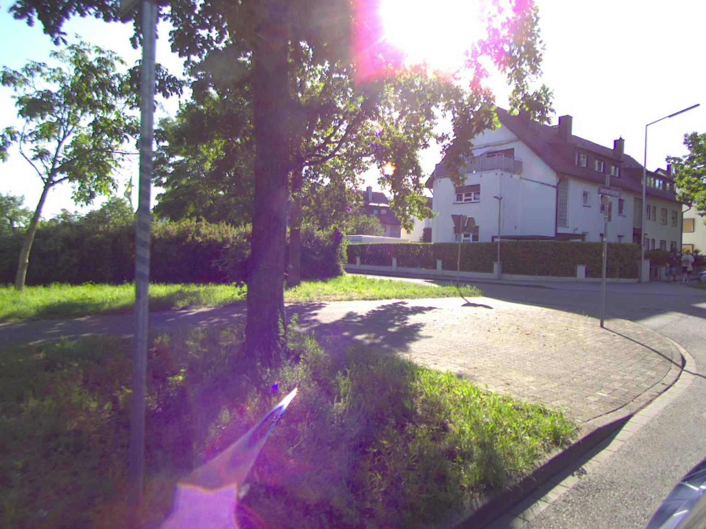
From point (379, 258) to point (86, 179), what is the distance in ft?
81.4

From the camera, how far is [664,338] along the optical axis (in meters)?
8.28

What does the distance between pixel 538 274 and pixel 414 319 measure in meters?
18.7

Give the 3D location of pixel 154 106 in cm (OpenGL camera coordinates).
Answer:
(-90, 69, -200)

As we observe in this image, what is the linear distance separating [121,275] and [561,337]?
48.6ft

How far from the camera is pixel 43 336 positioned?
5969mm

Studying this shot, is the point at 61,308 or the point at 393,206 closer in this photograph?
the point at 61,308

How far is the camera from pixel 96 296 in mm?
9640

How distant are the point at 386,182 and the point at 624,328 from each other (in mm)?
9232

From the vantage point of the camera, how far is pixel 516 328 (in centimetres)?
867

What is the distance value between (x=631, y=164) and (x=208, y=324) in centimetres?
4391

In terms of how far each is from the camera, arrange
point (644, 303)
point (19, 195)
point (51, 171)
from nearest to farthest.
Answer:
point (51, 171), point (644, 303), point (19, 195)

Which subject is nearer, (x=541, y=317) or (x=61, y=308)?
(x=61, y=308)

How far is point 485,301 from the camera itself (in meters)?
13.2

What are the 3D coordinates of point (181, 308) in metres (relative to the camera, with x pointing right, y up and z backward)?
(-3.43, -0.84, -8.97)

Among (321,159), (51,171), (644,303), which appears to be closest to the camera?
(51,171)

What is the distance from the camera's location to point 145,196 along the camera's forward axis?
2045mm

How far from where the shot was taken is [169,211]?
207 cm

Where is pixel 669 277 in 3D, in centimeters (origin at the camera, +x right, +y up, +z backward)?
(1893, -73, -2871)

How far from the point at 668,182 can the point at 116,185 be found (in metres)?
48.1

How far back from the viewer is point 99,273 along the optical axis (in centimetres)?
1565

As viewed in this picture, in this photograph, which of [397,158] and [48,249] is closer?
[397,158]

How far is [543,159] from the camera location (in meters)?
30.9
